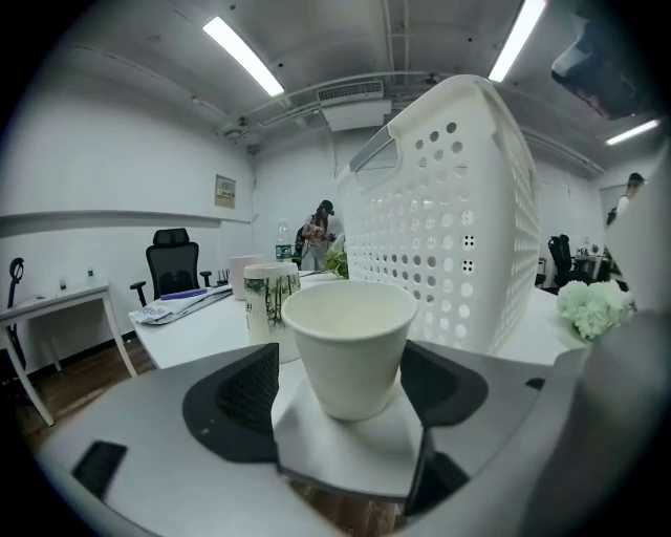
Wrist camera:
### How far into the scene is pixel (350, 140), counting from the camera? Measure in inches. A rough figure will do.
91 inches

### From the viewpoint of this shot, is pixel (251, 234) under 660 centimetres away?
yes

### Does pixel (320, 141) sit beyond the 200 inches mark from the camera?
no

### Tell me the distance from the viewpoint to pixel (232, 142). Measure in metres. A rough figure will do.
2.16 metres

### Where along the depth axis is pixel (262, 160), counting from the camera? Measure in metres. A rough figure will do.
2.75 metres

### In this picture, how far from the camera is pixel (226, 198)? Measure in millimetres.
2321 millimetres

